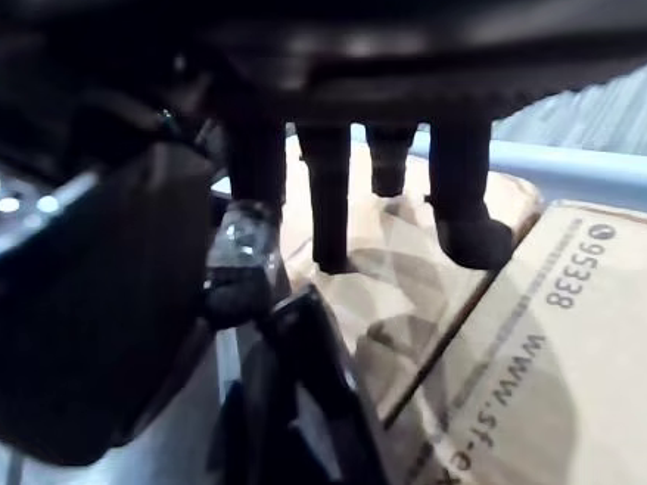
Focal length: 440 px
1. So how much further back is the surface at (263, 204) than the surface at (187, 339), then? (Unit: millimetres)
approximately 37 mm
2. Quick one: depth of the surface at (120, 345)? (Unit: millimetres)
approximately 59 mm
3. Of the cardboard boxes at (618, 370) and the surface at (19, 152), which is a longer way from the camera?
the cardboard boxes at (618, 370)
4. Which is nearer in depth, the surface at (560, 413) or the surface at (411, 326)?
the surface at (560, 413)
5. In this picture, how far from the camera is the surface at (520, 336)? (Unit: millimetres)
approximately 129 mm
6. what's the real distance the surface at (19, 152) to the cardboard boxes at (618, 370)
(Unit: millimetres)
approximately 137 mm
